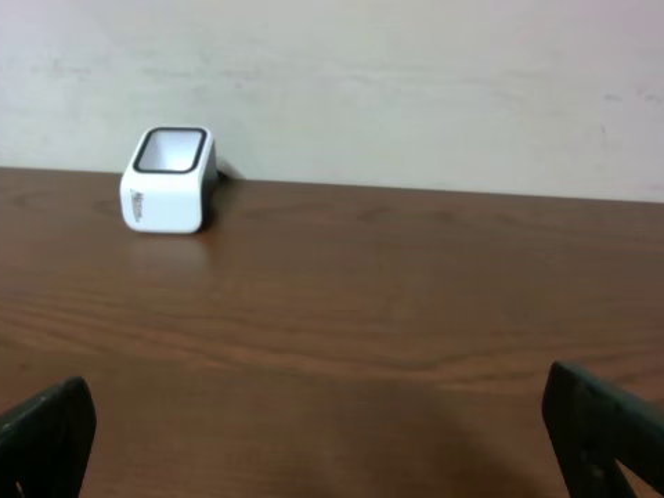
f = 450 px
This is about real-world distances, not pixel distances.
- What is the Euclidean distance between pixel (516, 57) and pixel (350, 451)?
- Around 18.7 in.
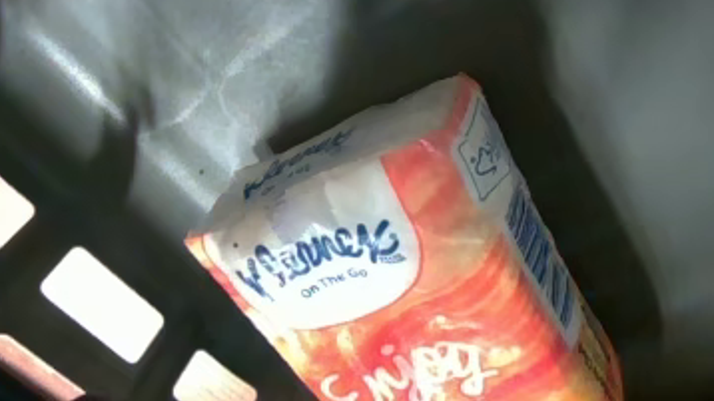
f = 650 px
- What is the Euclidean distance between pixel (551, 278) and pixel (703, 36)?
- Around 1.8 in.
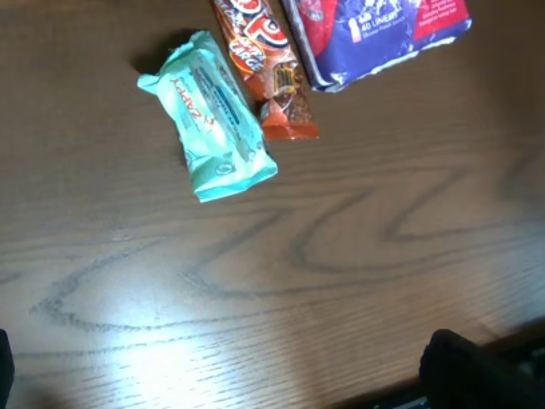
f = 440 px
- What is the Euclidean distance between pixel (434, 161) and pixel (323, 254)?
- Around 5.6 in.
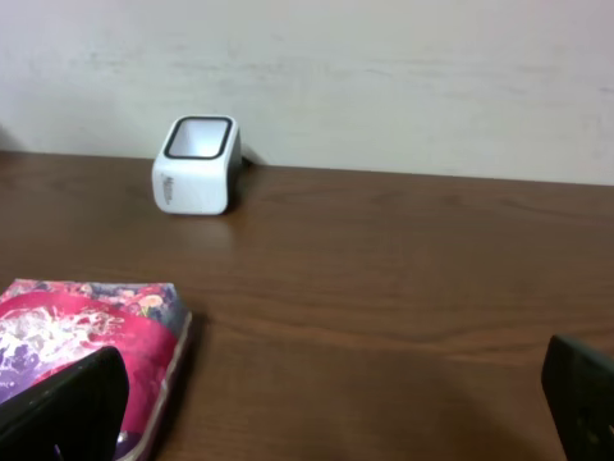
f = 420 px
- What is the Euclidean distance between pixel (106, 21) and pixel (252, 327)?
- Around 19.0 in.
